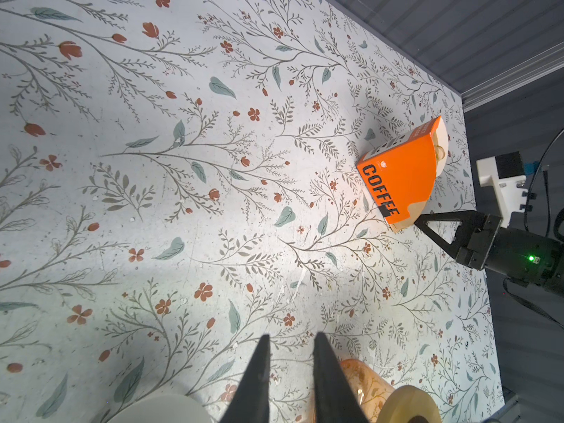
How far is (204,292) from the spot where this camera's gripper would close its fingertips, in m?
0.168

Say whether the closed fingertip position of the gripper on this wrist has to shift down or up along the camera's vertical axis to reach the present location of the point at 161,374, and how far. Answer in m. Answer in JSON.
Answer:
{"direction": "down", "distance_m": 0.083}

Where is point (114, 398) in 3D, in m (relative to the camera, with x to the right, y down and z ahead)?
(-0.133, 0.139, 0.195)

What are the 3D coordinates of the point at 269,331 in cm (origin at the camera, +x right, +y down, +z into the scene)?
(-1.3, 12.6, 26.6)

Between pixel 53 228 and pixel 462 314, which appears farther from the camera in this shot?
pixel 462 314

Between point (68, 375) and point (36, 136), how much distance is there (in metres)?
0.174

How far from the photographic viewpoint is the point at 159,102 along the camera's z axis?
0.805ft

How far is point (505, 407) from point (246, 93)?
31.51 inches

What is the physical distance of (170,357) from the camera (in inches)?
8.56

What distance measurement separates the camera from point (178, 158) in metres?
0.246

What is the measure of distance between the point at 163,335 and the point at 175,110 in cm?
20.5

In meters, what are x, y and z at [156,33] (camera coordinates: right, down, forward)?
(-0.130, -0.174, 0.254)

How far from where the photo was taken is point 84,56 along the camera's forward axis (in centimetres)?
22.0

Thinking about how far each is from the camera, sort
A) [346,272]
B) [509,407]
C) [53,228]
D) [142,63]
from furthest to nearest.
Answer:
[509,407], [346,272], [142,63], [53,228]

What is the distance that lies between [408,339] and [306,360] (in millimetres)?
204

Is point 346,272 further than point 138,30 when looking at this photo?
Yes

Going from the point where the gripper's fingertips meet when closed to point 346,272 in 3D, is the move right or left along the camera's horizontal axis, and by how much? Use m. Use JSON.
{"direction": "right", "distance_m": 0.090}

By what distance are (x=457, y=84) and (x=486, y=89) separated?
80mm

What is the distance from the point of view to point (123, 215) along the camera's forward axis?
0.710ft

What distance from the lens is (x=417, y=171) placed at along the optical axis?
1.030ft

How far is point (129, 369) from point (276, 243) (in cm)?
17.1

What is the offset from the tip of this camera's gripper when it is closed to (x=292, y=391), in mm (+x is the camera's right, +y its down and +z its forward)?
(9, 140, 175)

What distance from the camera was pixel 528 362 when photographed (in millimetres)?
529

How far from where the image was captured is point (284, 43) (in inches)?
13.41

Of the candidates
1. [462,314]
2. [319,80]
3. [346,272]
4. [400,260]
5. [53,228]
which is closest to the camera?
[53,228]

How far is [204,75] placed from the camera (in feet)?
0.896

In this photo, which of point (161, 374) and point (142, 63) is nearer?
point (161, 374)
